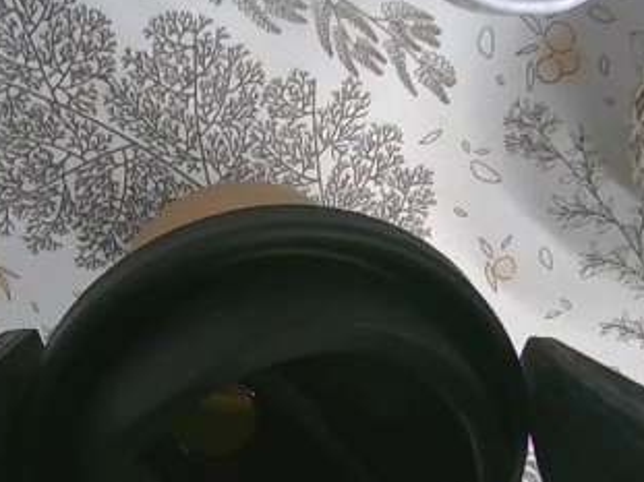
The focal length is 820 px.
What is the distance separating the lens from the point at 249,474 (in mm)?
137

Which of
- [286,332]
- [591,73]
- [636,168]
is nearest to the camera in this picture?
[286,332]

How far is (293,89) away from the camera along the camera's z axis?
23.4 centimetres

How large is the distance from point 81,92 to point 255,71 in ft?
0.160

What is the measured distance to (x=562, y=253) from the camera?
10.37 inches

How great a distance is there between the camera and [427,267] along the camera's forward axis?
13.4cm

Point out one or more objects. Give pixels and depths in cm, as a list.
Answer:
- takeout coffee (274, 468): 13.8 cm

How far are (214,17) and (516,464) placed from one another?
145mm

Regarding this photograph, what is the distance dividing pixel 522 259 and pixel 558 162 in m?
0.032

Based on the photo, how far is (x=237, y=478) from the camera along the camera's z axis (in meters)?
0.136

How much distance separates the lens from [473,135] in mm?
248

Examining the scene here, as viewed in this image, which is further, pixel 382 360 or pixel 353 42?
pixel 353 42

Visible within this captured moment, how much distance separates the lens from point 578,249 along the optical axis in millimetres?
264

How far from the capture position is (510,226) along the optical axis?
10.15 inches

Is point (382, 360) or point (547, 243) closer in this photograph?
point (382, 360)

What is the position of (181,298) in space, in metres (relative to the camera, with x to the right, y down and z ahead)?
(-0.022, 0.009, 0.124)

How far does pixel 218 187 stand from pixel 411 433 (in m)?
0.104

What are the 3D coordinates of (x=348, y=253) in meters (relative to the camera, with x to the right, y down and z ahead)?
(0.004, 0.002, 0.129)
